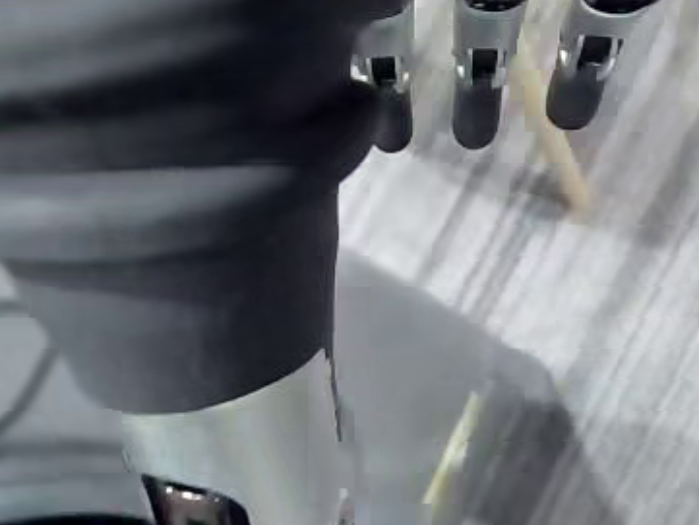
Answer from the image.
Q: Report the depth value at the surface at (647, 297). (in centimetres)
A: Depth: 53.9 centimetres.
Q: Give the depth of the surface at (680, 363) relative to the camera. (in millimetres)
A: The camera is 508 millimetres from the surface at (680, 363).
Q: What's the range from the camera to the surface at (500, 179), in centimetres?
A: I'd estimate 66.1 centimetres.
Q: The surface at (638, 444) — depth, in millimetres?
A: 508 millimetres from the camera.
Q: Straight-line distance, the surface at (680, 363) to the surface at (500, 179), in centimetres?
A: Straight line: 27.7 centimetres.
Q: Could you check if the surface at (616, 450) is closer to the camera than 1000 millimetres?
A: Yes
